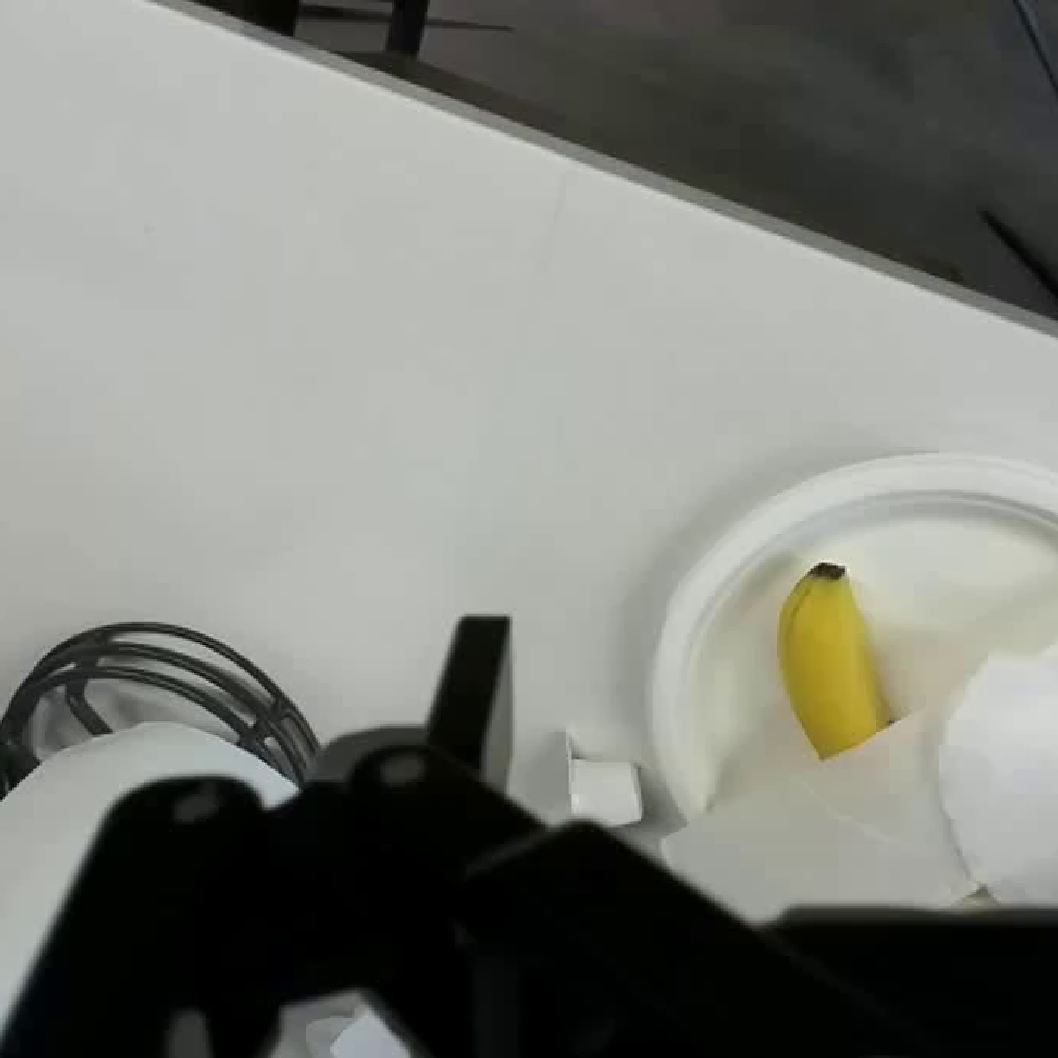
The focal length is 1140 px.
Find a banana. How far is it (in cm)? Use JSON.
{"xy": [821, 630], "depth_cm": 44.2}
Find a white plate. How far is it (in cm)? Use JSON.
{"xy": [987, 553], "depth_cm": 44.1}
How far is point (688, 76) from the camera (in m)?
1.194
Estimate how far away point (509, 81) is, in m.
1.230
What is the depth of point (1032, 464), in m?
0.429
